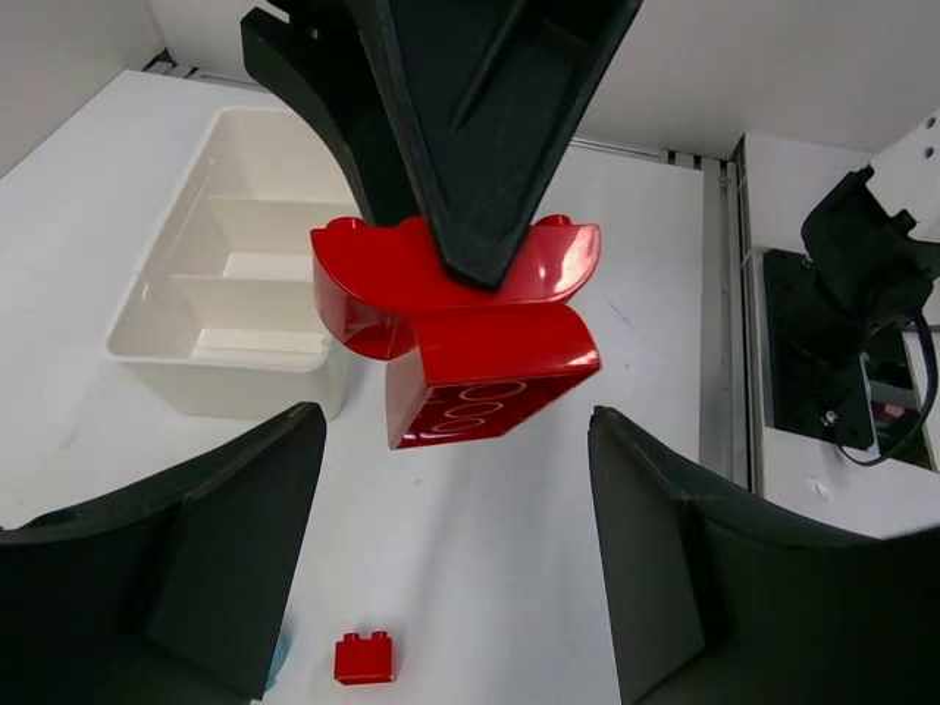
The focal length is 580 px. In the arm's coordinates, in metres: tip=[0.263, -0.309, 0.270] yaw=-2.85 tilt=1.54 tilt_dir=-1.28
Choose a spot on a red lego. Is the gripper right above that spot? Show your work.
Red lego: pixel (363, 660)
Spot straight below the gripper: (446, 422)
Offset right in the picture ≈ -0.048 m
Offset up in the picture ≈ -0.018 m
Picture right, in the arm's axes = (cos(yaw), sin(yaw)) = (cos(-2.85), sin(-2.85)) = (-0.958, -0.287)
Picture up, in the arm's axes = (-sin(yaw), cos(yaw)) = (0.287, -0.958)
Move = offset right × picture right + offset up × picture up = -0.048 × (-0.958, -0.287) + (-0.018) × (0.287, -0.958) = (0.041, 0.031) m
Target = tip + move = (0.263, -0.309) + (0.041, 0.031) = (0.304, -0.278) m
Length of the move = √(0.041² + 0.031²) = 0.051 m
Lined up (within 0.02 m)? 0.051 ≥ 0.02, so no
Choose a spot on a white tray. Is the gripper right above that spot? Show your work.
White tray: pixel (216, 326)
Spot straight below the gripper: (446, 422)
Offset right in the picture ≈ -0.198 m
Offset up in the picture ≈ 0.228 m
Picture right, in the arm's axes = (cos(yaw), sin(yaw)) = (cos(-2.85), sin(-2.85)) = (-0.958, -0.287)
Picture up, in the arm's axes = (-sin(yaw), cos(yaw)) = (0.287, -0.958)
Move = offset right × picture right + offset up × picture up = -0.198 × (-0.958, -0.287) + 0.228 × (0.287, -0.958) = (0.255, -0.162) m
Target = tip + move = (0.263, -0.309) + (0.255, -0.162) = (0.518, -0.471) m
Length of the move = √(0.255² + (-0.162)²) = 0.302 m
Lined up (within 0.02 m)? 0.302 ≥ 0.02, so no
